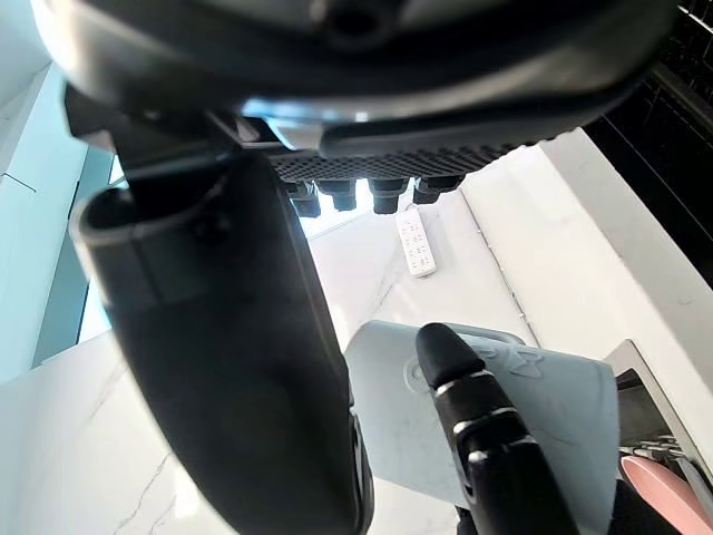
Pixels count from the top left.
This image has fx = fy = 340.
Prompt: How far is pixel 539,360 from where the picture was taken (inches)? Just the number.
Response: 5.5

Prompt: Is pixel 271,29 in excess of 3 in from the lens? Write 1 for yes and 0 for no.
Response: 0

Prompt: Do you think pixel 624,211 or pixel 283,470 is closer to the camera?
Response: pixel 283,470

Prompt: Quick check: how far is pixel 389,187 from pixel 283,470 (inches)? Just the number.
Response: 3.6

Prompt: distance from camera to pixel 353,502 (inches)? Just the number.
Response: 3.0

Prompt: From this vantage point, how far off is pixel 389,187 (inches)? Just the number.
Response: 4.7

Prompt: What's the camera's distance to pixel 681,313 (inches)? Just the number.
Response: 9.3

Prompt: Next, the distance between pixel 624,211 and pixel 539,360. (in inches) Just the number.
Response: 8.6

